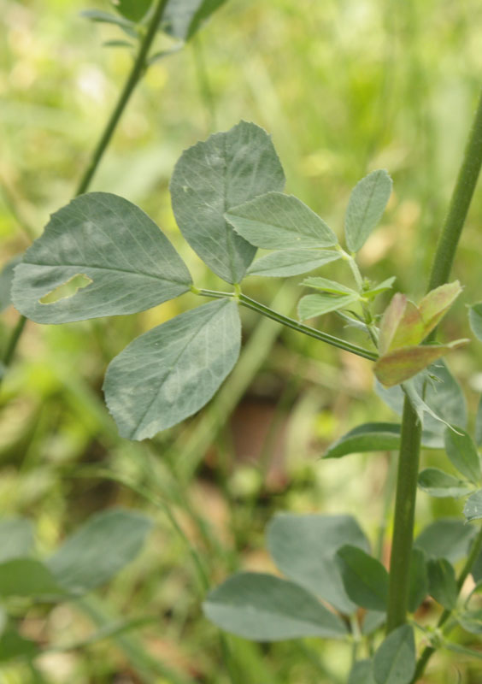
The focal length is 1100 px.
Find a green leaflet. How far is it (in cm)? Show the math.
Position in the image: (101, 261)
Edge pixels: (14, 278), (174, 250)
Size in the image = sqrt((174 - 14)^2 + (278 - 250)^2) = 162 px
True size: about 2.3 cm
Depth = focal length * true size / size in the image = 1100 * 2.3 / 162 = 15.6 cm
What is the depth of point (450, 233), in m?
0.143
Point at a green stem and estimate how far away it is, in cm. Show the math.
Position in the image: (290, 322)
Edge pixels: (192, 288), (377, 356)
Size in the image = sqrt((377 - 192)^2 + (356 - 288)^2) = 197 px
True size: about 2.5 cm
Depth = focal length * true size / size in the image = 1100 * 2.5 / 197 = 14.0 cm
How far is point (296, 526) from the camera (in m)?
0.208
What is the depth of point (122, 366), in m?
0.146
